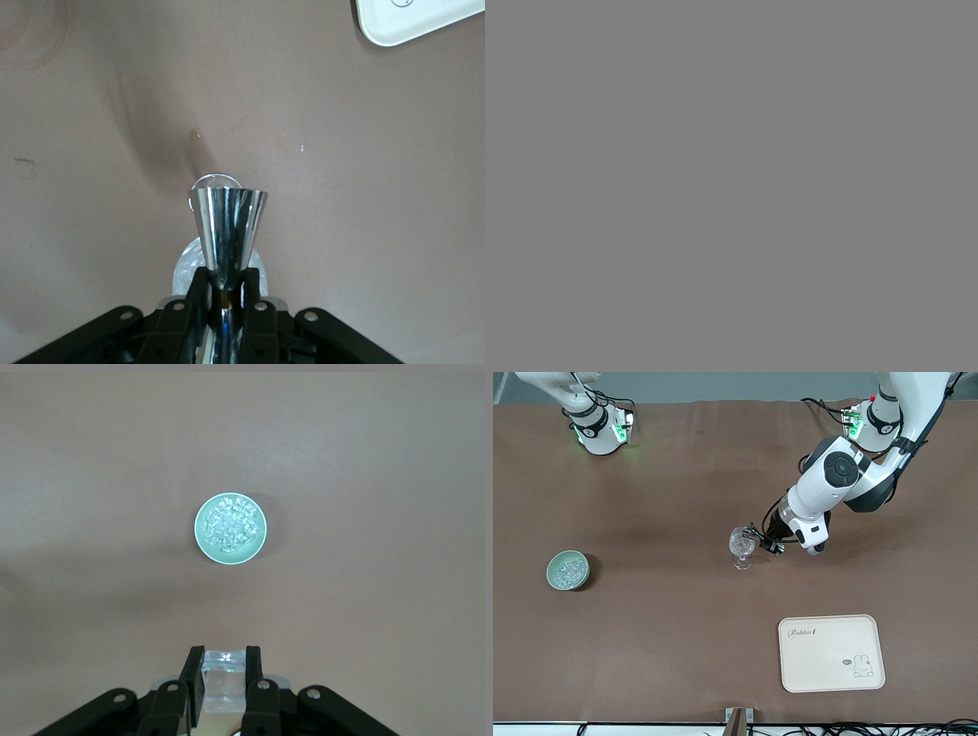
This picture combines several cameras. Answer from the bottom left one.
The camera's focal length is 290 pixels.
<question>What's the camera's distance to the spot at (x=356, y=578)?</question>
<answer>61.8 cm.</answer>
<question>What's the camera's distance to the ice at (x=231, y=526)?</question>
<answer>57.2 cm.</answer>
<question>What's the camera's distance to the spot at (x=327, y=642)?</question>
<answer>65.0 cm.</answer>
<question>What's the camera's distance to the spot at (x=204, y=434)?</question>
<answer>56.0 cm.</answer>
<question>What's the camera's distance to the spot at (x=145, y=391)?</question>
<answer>54.4 cm.</answer>
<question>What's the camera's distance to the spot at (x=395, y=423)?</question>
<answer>55.5 cm.</answer>
